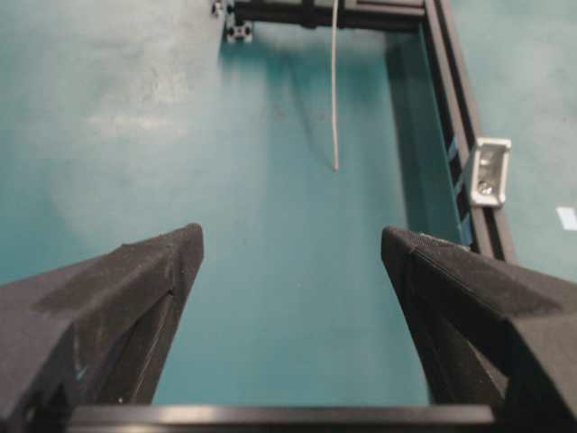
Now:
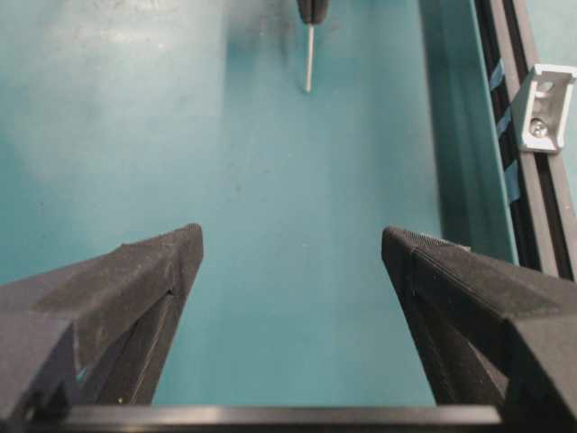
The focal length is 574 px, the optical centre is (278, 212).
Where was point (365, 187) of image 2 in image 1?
[349, 240]
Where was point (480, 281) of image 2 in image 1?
on the gripper
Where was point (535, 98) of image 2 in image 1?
[480, 165]
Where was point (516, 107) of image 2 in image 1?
[466, 172]
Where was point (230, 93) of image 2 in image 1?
[237, 167]
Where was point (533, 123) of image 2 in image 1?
[480, 184]
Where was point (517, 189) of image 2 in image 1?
[470, 236]
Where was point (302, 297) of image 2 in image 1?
[298, 326]
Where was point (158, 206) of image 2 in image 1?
hidden
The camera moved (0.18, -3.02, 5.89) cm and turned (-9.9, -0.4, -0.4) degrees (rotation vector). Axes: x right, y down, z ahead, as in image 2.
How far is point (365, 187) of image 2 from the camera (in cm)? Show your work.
In image 1: (349, 240)
Lens distortion: small
With the camera's turn undone = (349, 240) rotated by (9.9, 0.4, 0.4) degrees = (354, 141)
Shift in y = 141 - 187 = -46 px
Pixels from centre = 141 - 212 = -71 px
Depth = (focal length * move down - pixels from centre * move ahead) / shift = (574 * (-3.02) - (-71) * 5.89) / (-46) = (-1733.48 - (-418.19)) / (-46) = -1315.29 / (-46) = 28.6 cm
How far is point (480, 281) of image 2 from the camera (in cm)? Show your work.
In image 1: it moves with the camera, so can't triangulate
Estimated depth: about 11.0 cm
